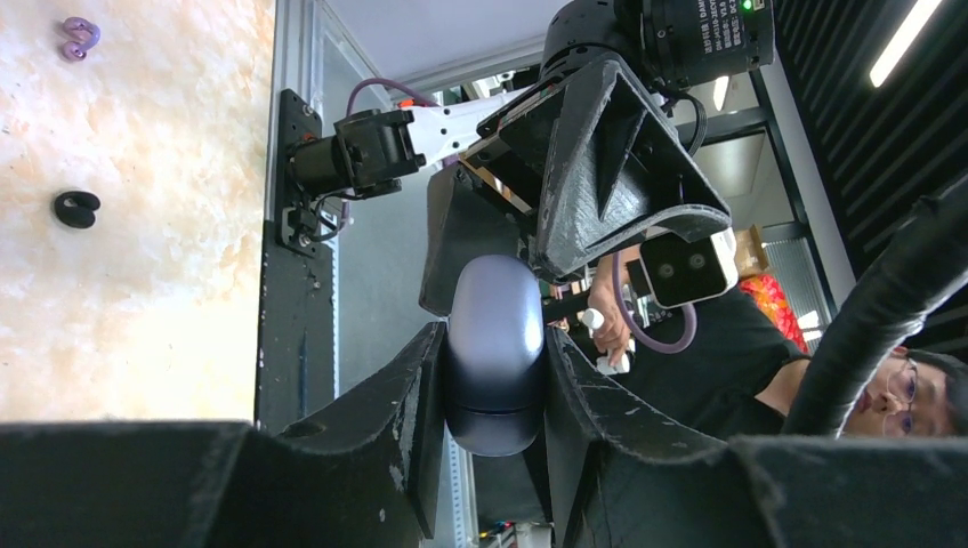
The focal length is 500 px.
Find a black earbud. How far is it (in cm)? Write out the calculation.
Position in the image: (75, 204)
Endpoints: (69, 226), (80, 191)
Size in pixels = √((80 - 69)² + (226 - 191)²) = 37 px
True size ≈ 2.4 cm
Depth = focal length × true size / size in pixels = 500 × 2.4 / 37 = 32.4 cm
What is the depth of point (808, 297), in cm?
387.2
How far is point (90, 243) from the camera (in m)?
0.334
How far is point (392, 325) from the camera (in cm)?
74.6
